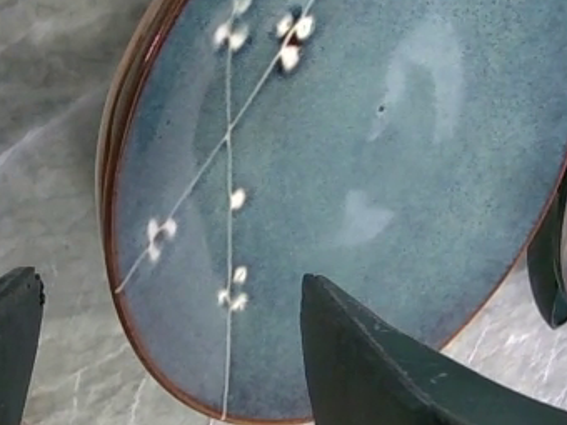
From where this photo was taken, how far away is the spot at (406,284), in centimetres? 29.0 cm
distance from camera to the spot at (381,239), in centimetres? 27.5 cm
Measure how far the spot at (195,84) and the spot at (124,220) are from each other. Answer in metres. 0.044 m
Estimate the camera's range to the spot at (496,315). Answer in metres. 0.425 m
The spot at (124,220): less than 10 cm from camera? no
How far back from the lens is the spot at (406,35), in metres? 0.237 m
